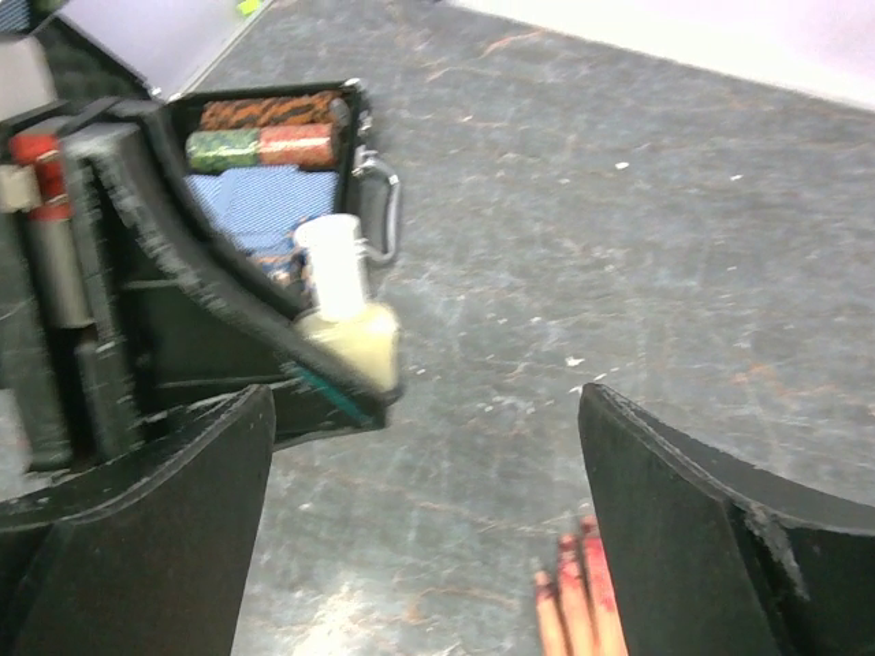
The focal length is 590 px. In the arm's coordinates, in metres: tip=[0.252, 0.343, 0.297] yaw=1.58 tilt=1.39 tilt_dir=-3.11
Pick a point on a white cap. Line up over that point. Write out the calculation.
White cap: pixel (327, 235)
Spot straight below the gripper: (480, 558)
Gap right in the image ~ -0.031 m
Gap up in the image ~ 0.053 m
Image right, in the arm's axes = (cos(yaw), sin(yaw)) = (cos(1.58), sin(1.58)) = (-0.009, 1.000)
Image up, in the arm's axes = (-sin(yaw), cos(yaw)) = (-1.000, -0.009)
Move = gap right * image right + gap up * image up = -0.031 * (-0.009, 1.000) + 0.053 * (-1.000, -0.009) = (-0.053, -0.031) m
Target = tip + move = (0.252, 0.343) + (-0.053, -0.031) = (0.199, 0.312) m
Length of the move = sqrt((-0.053)**2 + (-0.031)**2) = 0.061 m
Lined up already (within 0.02 m)? 0.061 >= 0.02, so no
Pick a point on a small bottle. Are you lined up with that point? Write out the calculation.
Small bottle: pixel (350, 324)
Spot straight below the gripper: (480, 558)
Gap right in the image ~ -0.029 m
Gap up in the image ~ 0.037 m
Image right, in the arm's axes = (cos(yaw), sin(yaw)) = (cos(1.58), sin(1.58)) = (-0.009, 1.000)
Image up, in the arm's axes = (-sin(yaw), cos(yaw)) = (-1.000, -0.009)
Move = gap right * image right + gap up * image up = -0.029 * (-0.009, 1.000) + 0.037 * (-1.000, -0.009) = (-0.037, -0.029) m
Target = tip + move = (0.252, 0.343) + (-0.037, -0.029) = (0.215, 0.314) m
Length of the move = sqrt((-0.037)**2 + (-0.029)**2) = 0.047 m
Lined up (within 0.02 m)? 0.047 >= 0.02, so no
